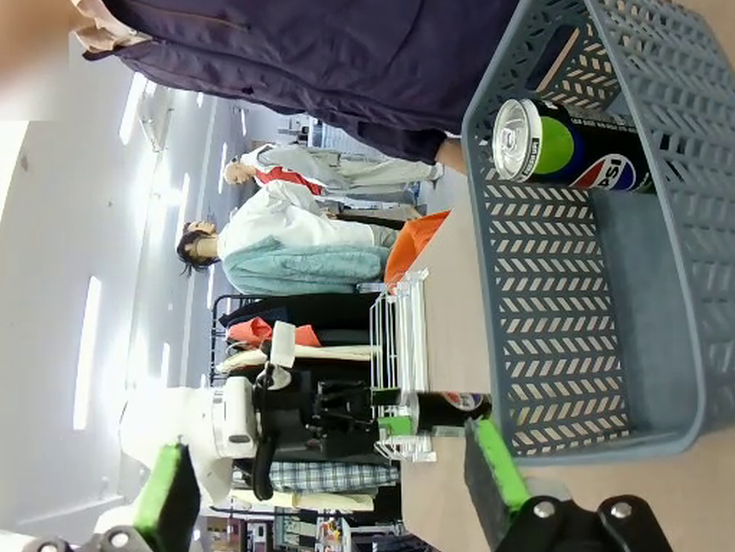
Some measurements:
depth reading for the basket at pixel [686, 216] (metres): 0.214
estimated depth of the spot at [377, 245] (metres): 2.110
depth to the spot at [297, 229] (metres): 2.027
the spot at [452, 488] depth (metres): 0.831
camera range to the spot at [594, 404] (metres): 0.393
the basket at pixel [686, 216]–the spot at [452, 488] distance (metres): 0.728
